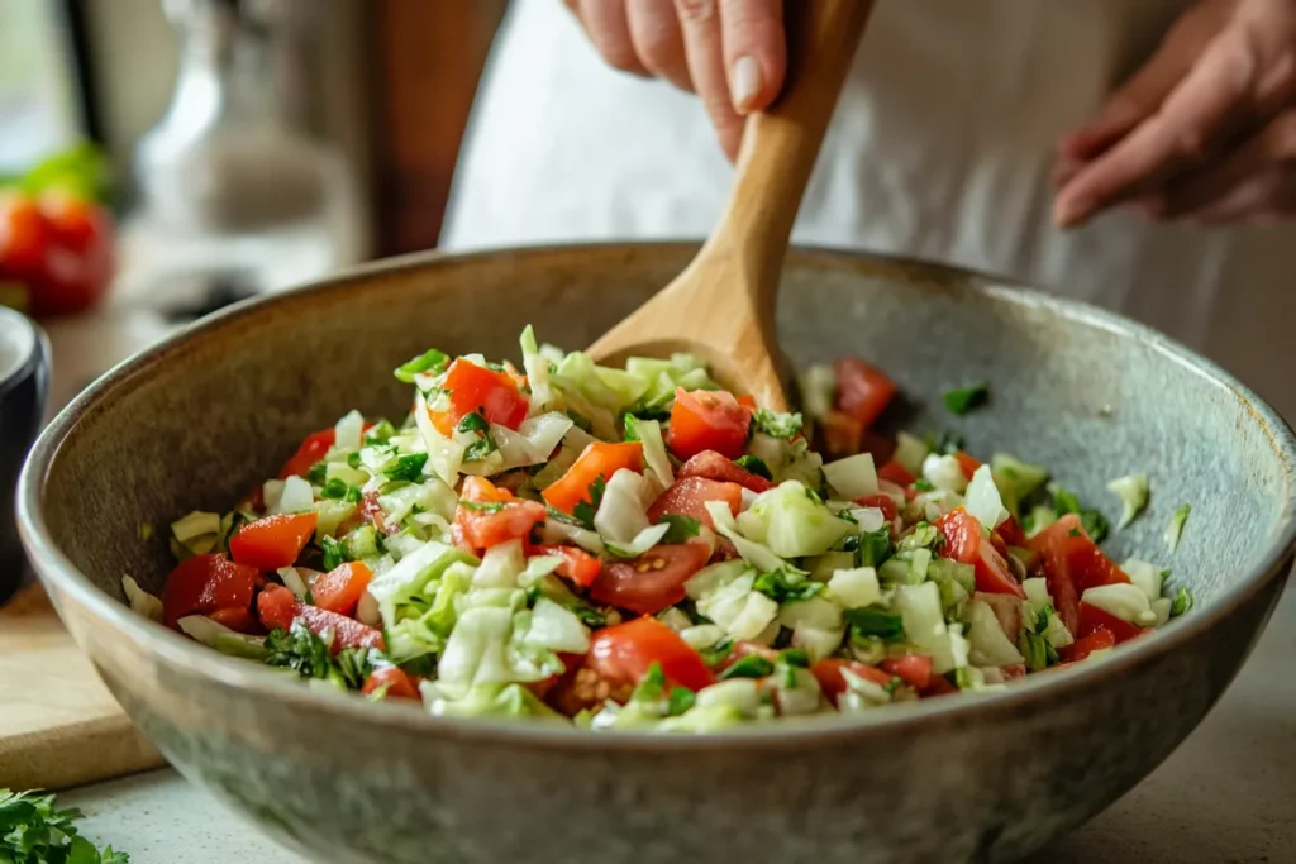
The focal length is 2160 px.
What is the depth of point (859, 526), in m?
0.58
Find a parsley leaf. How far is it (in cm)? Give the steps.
Location: (318, 657)
Endpoints: (266, 640), (370, 673)
Span in pixels = sqrt((370 - 266)^2 + (673 - 640)^2) = 109 px
Physical span ≈ 2.7 cm
Distance from the camera = focal length * physical span / span in pixels = 2160 * 2.7 / 109 = 53.5 cm
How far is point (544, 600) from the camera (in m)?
0.53
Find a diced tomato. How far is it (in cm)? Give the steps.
Location: (314, 619)
Endpoints: (257, 600), (385, 645)
Span in pixels = sqrt((385 - 257)^2 + (645 - 600)^2) = 136 px
Physical span ≈ 3.5 cm
Distance from the camera = focal length * physical span / span in pixels = 2160 * 3.5 / 136 = 55.6 cm
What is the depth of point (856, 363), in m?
0.70
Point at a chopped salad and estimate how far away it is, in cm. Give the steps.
Location: (653, 553)
Endpoints: (148, 530), (1190, 600)
Span in pixels = sqrt((1190 - 148)^2 + (600 - 530)^2) = 1044 px
Physical span ≈ 27.5 cm
Distance from the camera = focal length * physical span / span in pixels = 2160 * 27.5 / 1044 = 56.9 cm
